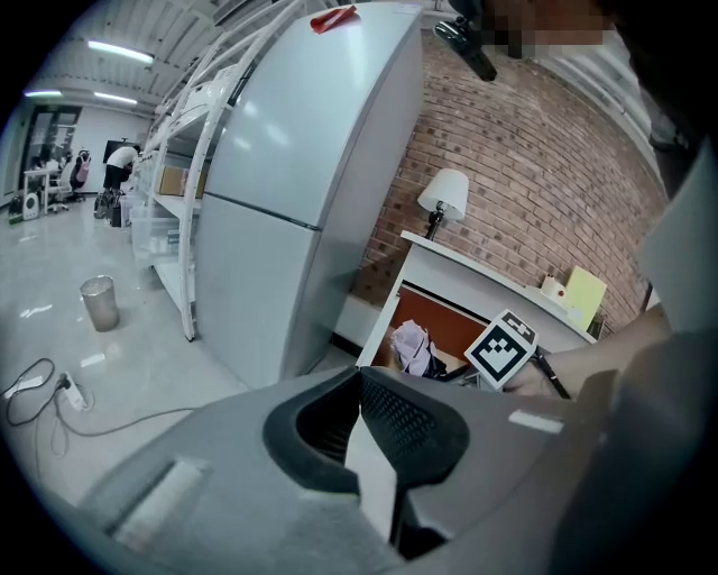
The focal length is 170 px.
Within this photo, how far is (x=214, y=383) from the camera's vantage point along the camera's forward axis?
0.518 metres

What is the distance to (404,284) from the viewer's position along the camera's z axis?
1.205 feet

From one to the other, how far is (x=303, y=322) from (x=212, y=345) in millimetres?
515

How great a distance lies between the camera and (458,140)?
644 millimetres

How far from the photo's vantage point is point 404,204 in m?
0.802

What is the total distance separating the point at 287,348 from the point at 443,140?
1.156m

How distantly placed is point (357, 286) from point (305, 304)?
525mm

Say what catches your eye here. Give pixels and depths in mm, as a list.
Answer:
- drawer (449,321): 363 mm
- umbrella (413,341): 283 mm
- tall grey cabinet (302,190): 317 mm
- lamp (449,198): 565 mm

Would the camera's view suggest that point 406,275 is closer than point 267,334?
Yes

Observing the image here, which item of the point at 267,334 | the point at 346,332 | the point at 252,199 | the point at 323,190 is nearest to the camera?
the point at 323,190

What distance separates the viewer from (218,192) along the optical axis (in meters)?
0.390

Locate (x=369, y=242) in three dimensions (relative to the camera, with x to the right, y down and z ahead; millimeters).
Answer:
(53, -237, 900)

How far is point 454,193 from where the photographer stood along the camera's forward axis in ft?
1.857

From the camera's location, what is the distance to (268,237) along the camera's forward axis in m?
0.363

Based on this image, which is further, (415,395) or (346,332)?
(346,332)

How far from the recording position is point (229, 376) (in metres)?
0.577

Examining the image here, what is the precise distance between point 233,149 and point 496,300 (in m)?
0.779

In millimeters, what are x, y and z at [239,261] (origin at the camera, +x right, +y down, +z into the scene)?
(-334, -68, 411)
